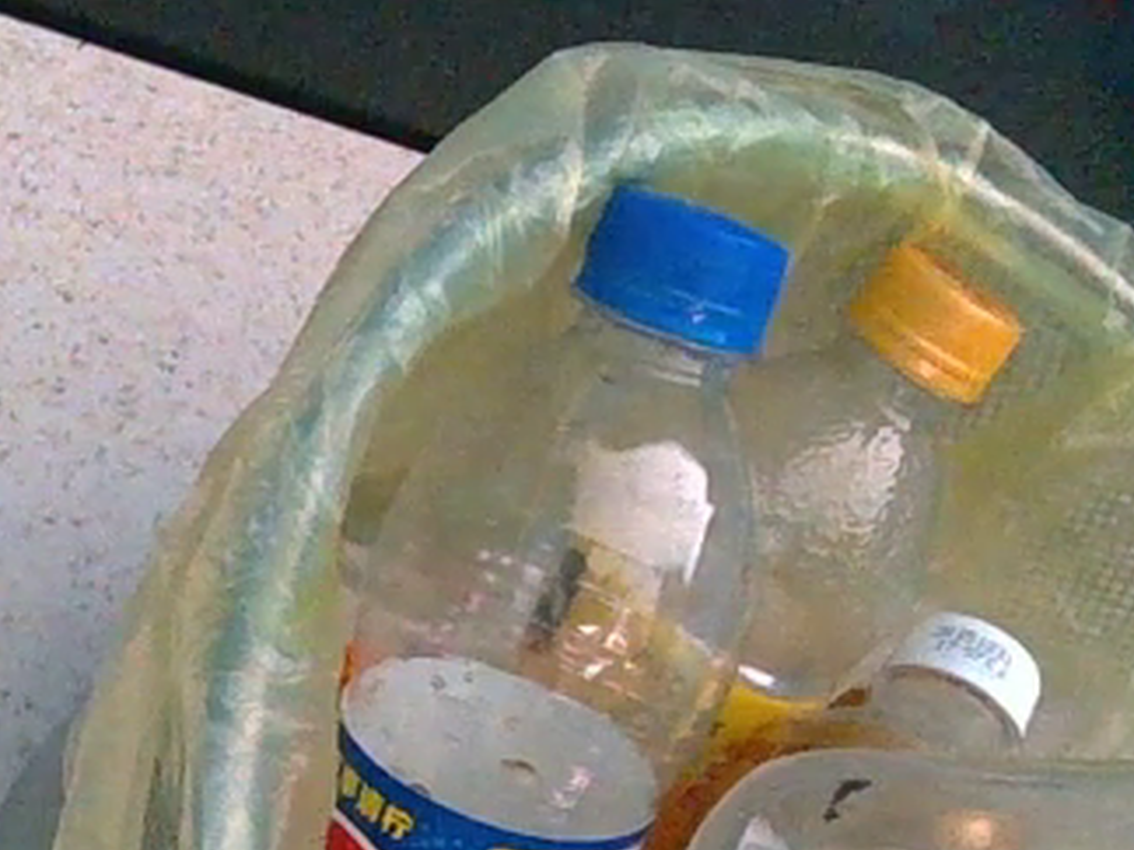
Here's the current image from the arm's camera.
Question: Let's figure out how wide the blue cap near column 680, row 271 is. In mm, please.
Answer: 20mm

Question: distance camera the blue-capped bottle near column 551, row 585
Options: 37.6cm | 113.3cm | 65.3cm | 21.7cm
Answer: 21.7cm

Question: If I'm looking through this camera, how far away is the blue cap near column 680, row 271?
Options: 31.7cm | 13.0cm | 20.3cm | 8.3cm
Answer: 20.3cm

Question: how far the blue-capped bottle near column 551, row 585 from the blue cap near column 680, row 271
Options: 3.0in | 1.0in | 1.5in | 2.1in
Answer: 2.1in

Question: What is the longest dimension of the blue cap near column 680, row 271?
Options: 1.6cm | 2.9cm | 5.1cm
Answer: 2.9cm

